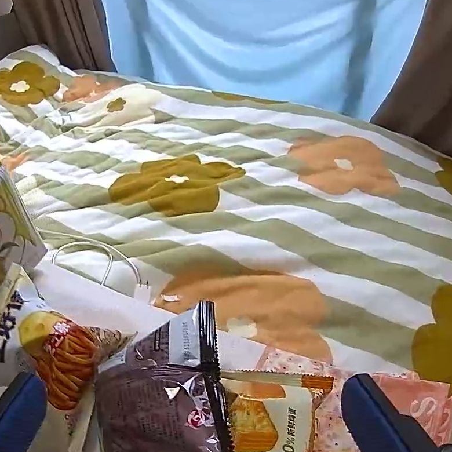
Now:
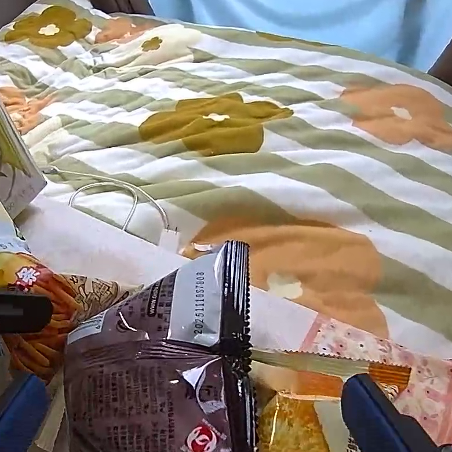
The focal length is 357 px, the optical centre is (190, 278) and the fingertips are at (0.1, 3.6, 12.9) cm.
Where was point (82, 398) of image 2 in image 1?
[116, 404]
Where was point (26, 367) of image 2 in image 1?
[64, 394]
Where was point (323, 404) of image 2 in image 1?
[269, 401]
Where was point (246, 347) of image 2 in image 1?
[217, 367]
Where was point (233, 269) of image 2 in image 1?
[205, 319]
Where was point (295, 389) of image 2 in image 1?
[250, 393]
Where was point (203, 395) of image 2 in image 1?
[194, 394]
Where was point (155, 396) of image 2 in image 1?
[166, 397]
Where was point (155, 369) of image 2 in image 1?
[164, 381]
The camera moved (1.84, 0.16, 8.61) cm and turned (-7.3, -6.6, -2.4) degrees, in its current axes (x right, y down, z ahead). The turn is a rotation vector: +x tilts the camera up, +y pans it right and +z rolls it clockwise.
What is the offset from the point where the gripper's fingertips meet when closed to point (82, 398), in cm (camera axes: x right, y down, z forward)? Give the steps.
Match in image 1: (116, 404)
Lens distortion: noticeable, but triangulation still works here
With the camera's turn undone = (116, 404) rotated by (7.3, 6.6, 2.4) degrees = (156, 351)
Shift in x = 156 - 82 = 74 px
Pixels from centre = 156 - 190 = -34 px
Depth = (focal length * move right - pixels from centre * move ahead) / shift = (357 * 1.84 - (-34) * 8.61) / 74 = (656.88 - (-292.74)) / 74 = 949.62 / 74 = 12.8 cm
Right of the camera ≈ -4.2 cm
Down from the camera ≈ 4.6 cm
Offset = (right, down, depth) - fingertips = (-4.2, 4.6, 12.8) - (0.1, 3.6, 12.9) = (-4.3, 1.0, -0.1) cm
Would closing now pinch that exact spot? maybe
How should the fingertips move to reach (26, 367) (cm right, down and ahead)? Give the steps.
Match in image 1: (64, 394)
Lens distortion: noticeable, but triangulation still works here
With the camera's turn undone = (64, 394) rotated by (7.3, 6.6, 2.4) degrees = (108, 338)
Shift in x = 108 - 26 = 82 px
Pixels from centre = 108 - 190 = -82 px
Depth = (focal length * move right - pixels from centre * move ahead) / shift = (357 * 1.84 - (-82) * 8.61) / 82 = (656.88 - (-706.02)) / 82 = 1362.9 / 82 = 16.6 cm
Right of the camera ≈ -8.4 cm
Down from the camera ≈ 4.6 cm
Offset = (right, down, depth) - fingertips = (-8.4, 4.6, 16.6) - (0.1, 3.6, 12.9) = (-8.5, 1.0, 3.7) cm
Would closing now pinch that exact spot? no
